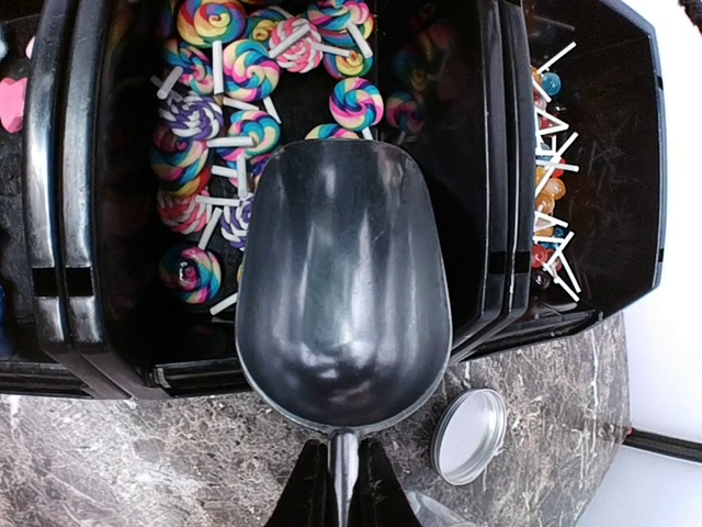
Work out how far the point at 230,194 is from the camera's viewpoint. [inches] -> 5.5in
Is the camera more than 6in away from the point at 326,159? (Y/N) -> N
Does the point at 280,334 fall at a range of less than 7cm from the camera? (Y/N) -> N
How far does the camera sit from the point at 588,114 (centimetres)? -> 17.7cm
